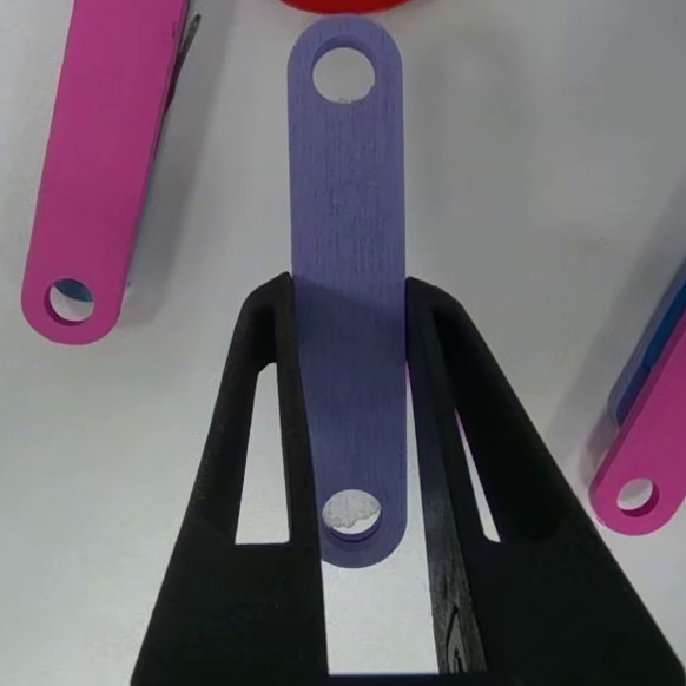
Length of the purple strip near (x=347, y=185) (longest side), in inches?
3.6
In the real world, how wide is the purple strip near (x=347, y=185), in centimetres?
1.8
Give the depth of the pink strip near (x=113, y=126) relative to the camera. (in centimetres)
14.6
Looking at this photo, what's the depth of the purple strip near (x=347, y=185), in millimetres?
120
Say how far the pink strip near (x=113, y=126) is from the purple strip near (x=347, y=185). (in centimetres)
5.3
